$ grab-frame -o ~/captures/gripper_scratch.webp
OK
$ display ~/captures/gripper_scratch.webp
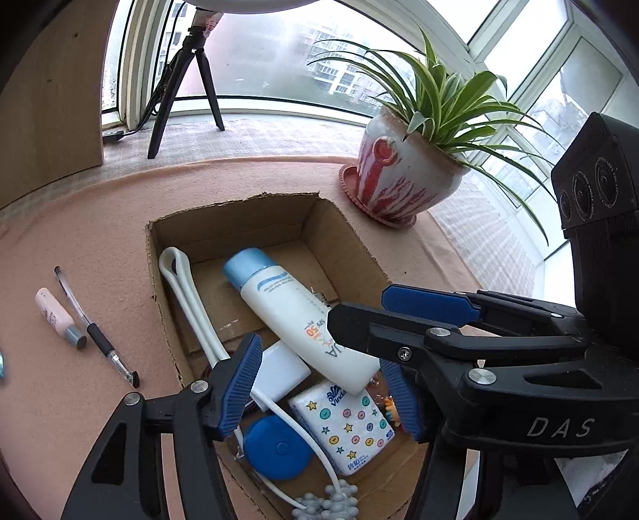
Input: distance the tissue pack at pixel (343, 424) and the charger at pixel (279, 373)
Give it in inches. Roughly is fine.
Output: 2 inches
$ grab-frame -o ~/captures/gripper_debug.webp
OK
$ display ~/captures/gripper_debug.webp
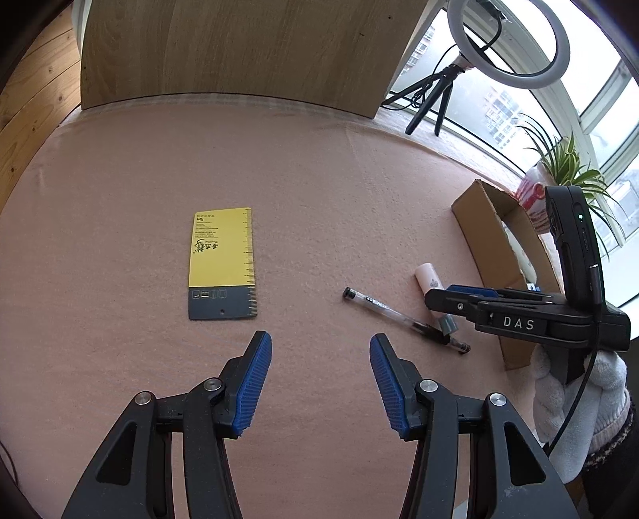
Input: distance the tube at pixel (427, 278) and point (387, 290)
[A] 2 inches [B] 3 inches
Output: [A]
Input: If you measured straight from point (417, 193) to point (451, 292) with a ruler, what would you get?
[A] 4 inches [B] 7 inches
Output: [B]
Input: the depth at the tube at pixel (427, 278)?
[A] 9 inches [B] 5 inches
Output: [A]
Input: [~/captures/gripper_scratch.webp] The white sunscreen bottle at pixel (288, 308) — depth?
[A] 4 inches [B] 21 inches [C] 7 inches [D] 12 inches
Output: [C]
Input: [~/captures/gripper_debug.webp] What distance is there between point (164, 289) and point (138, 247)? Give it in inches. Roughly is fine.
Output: 2 inches
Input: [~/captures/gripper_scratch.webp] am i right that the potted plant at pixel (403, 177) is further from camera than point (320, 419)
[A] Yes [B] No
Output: [A]
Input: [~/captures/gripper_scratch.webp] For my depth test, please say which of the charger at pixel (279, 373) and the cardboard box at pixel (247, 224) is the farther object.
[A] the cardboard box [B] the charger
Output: [A]
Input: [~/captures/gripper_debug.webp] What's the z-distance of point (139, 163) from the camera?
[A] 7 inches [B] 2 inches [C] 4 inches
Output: [A]
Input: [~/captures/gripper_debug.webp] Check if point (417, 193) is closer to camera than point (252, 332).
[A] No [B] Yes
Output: [A]
